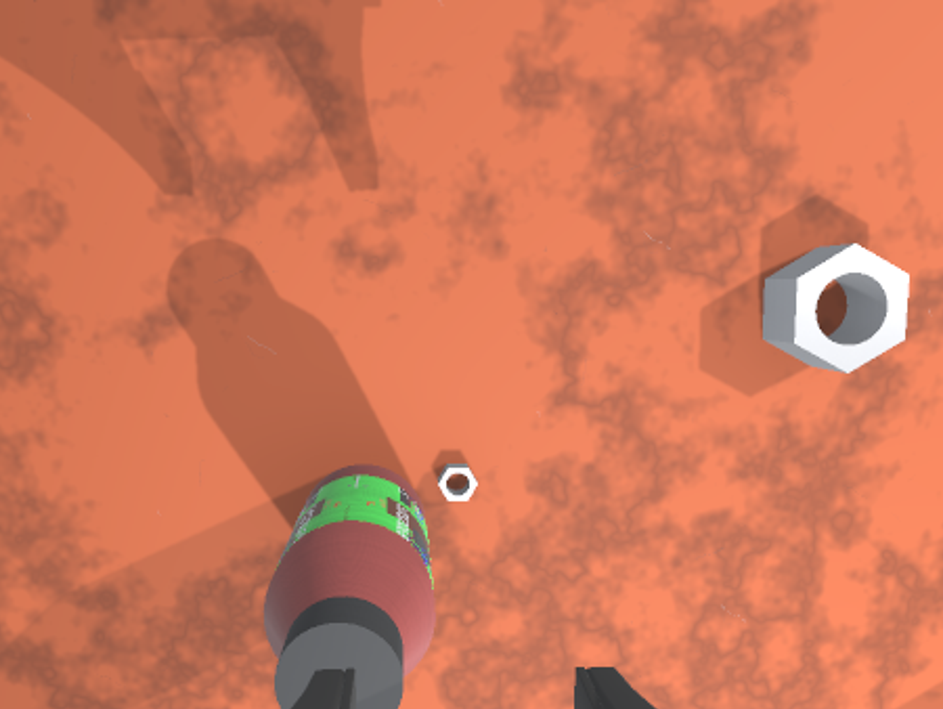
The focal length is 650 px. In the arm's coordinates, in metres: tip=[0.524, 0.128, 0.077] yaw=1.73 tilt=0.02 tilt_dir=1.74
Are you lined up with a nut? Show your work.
Nut: pixel (466, 489)
Spot straight below the gripper: (433, 493)
Error right in the image ≈ 0.013 m
Error up in the image ≈ 0.003 m
Image right, in the arm's axes = (cos(yaw), sin(yaw)) = (cos(1.73), sin(1.73)) = (-0.159, 0.987)
Image up, in the arm's axes = (-sin(yaw), cos(yaw)) = (-0.987, -0.159)
Move = error right · image right + error up · image up = 0.013 · (-0.159, 0.987) + 0.003 · (-0.987, -0.159) = (-0.005, 0.012) m
Target = tip + move = (0.524, 0.128) + (-0.005, 0.012) = (0.519, 0.140) m
Length of the move = √((-0.005)² + 0.012²) = 0.013 m
Lined up (within 0.02 m)? 0.013 < 0.02, so yes
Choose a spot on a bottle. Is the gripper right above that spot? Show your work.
Bottle: pixel (353, 592)
Spot straight below the gripper: (433, 493)
Error right in the image ≈ -0.025 m
Error up in the image ≈ 0.003 m
Image right, in the arm's axes = (cos(yaw), sin(yaw)) = (cos(1.73), sin(1.73)) = (-0.159, 0.987)
Image up, in the arm's axes = (-sin(yaw), cos(yaw)) = (-0.987, -0.159)
Move = error right · image right + error up · image up = -0.025 · (-0.159, 0.987) + 0.003 · (-0.987, -0.159) = (0.001, -0.025) m
Target = tip + move = (0.524, 0.128) + (0.001, -0.025) = (0.525, 0.103) m
Length of the move = √(0.001² + (-0.025)²) = 0.025 m
Lined up (within 0.02 m)? 0.025 ≥ 0.02, so no
